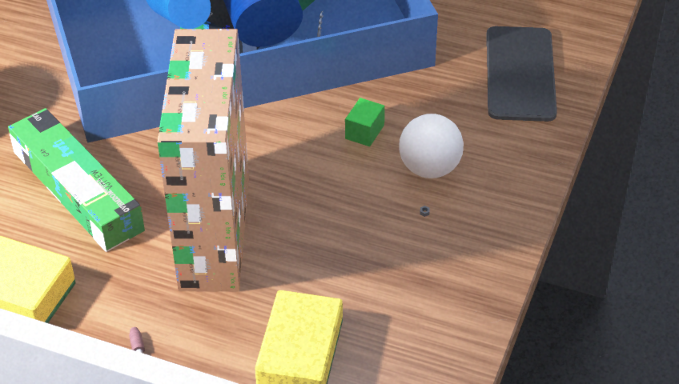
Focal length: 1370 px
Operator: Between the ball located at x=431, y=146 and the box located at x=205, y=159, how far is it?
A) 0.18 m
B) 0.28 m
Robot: B)
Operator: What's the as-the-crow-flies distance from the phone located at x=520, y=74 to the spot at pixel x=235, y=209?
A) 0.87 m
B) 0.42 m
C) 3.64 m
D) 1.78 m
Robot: B)
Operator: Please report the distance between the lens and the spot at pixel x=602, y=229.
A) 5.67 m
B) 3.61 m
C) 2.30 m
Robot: C)
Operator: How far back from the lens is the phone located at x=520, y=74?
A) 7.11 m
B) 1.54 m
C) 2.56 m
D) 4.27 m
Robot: B)
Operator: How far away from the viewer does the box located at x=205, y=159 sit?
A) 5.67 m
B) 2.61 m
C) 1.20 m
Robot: C)
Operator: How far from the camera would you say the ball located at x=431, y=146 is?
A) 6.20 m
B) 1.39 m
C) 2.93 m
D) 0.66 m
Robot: B)
